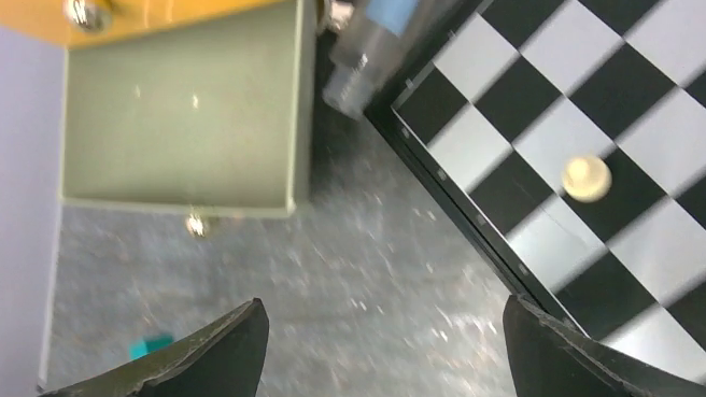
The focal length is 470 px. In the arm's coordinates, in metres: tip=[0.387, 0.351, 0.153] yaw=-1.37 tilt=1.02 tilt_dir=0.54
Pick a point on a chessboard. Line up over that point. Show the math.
Chessboard: at (685, 88)
Going straight down, the gripper lands at: (490, 297)
Offset right in the image ~ 0.092 m
Offset up in the image ~ 0.097 m
Image right, in the arm's axes = (cos(yaw), sin(yaw)) = (cos(-1.37), sin(-1.37)) = (0.199, -0.980)
Image up, in the arm's axes = (-sin(yaw), cos(yaw)) = (0.980, 0.199)
Move = offset right * image right + offset up * image up = 0.092 * (0.199, -0.980) + 0.097 * (0.980, 0.199) = (0.113, -0.071) m
Goal = tip + move = (0.387, 0.351) + (0.113, -0.071) = (0.500, 0.280) m
Distance to move = sqrt(0.113**2 + (-0.071)**2) = 0.133 m
Lined up already (within 0.02 m)? 0.133 >= 0.02, so no
